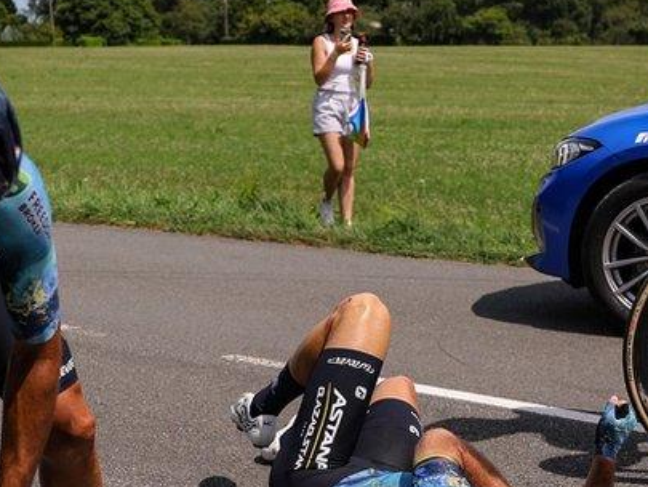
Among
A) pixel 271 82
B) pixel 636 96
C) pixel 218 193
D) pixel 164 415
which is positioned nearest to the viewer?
pixel 164 415

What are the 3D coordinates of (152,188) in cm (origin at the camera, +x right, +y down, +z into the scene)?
(-201, -65, 1566)

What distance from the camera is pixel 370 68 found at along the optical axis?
11.7m

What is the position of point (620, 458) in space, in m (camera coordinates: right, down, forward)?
(1.14, 0.83, 4.94)

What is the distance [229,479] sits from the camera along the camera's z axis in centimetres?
488

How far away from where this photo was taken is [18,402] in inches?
116

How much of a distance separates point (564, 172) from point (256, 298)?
7.28 feet

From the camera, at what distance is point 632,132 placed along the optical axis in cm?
675

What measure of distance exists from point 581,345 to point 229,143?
58.0 ft

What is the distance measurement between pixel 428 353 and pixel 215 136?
19.3 meters

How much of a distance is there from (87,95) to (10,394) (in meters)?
39.6

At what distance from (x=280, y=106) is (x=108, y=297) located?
89.8 ft

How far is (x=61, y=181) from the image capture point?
15.8 m

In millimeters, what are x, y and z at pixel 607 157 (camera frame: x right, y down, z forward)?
(1501, -456, 6821)

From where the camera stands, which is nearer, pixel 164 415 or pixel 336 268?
pixel 164 415

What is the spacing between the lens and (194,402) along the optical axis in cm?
590

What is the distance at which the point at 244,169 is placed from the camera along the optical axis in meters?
19.1

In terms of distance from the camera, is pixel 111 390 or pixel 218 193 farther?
pixel 218 193

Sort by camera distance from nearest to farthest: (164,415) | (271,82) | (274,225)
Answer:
1. (164,415)
2. (274,225)
3. (271,82)

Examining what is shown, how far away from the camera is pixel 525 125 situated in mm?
28473

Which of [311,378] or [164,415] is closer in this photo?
[311,378]

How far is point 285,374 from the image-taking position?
15.6 feet

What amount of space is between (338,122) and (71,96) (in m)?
31.1
